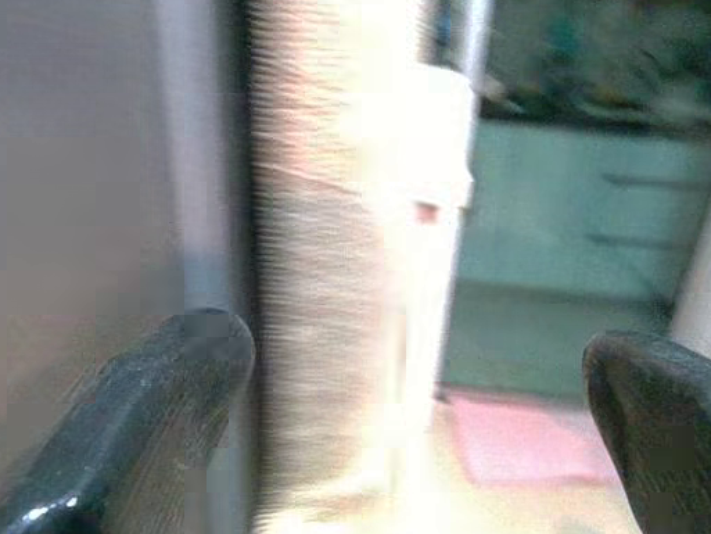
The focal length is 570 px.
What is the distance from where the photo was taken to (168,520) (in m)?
0.07

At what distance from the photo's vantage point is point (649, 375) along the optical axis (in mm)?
77

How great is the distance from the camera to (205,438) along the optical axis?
0.266ft

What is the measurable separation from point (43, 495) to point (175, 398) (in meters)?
0.02

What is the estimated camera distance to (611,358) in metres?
0.09

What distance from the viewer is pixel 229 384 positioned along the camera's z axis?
0.295 ft

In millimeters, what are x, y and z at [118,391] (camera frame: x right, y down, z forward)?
(-28, 15, 66)

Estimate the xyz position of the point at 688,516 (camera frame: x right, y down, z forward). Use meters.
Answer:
(0.041, 0.031, 0.067)

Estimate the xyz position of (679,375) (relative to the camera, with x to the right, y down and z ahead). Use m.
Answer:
(0.043, 0.014, 0.072)

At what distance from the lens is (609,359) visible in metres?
0.09

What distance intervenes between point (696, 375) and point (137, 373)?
71mm

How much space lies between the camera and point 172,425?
0.07 meters

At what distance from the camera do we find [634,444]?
0.08 m

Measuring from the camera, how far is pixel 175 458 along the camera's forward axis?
0.07 m
